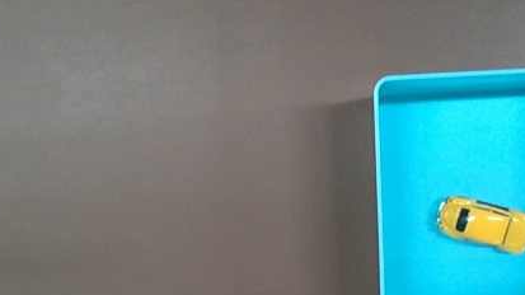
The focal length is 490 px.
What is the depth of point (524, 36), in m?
0.531
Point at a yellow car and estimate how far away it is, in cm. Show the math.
Position in the image: (504, 228)
Edge pixels: (480, 242), (490, 204)
Size in pixels = √((490 − 480)² + (242 − 204)²) = 39 px
Real size ≈ 4.3 cm
Distance = focal length × real size ÷ size in pixels = 490 × 4.3 ÷ 39 = 54.0 cm
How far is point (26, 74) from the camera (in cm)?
56.4
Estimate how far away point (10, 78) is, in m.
0.566
